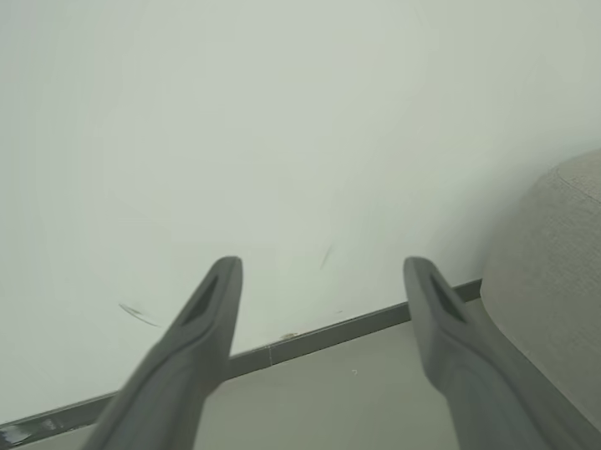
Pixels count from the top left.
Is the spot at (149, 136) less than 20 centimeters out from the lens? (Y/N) N.
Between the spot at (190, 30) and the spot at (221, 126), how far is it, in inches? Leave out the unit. 3.8
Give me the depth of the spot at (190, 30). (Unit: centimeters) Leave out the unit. 37.2
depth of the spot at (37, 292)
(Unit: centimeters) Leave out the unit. 46.7
